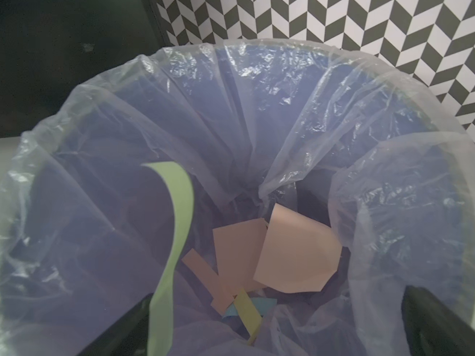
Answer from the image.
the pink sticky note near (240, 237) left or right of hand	left
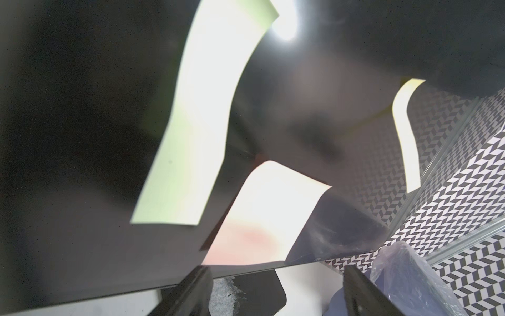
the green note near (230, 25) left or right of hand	left
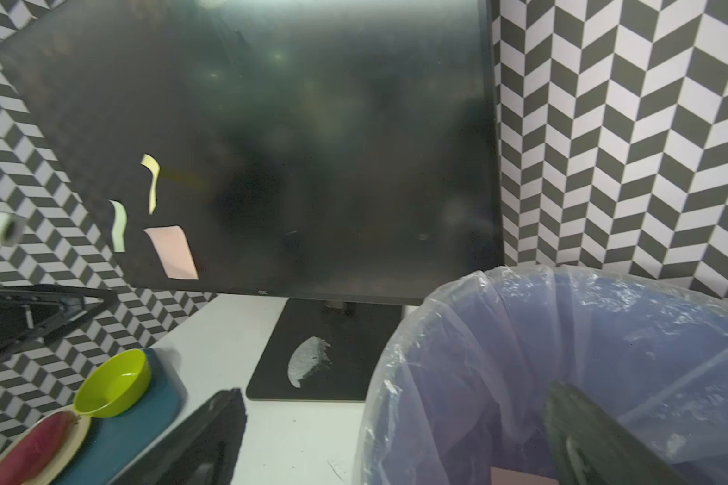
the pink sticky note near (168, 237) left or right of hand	left
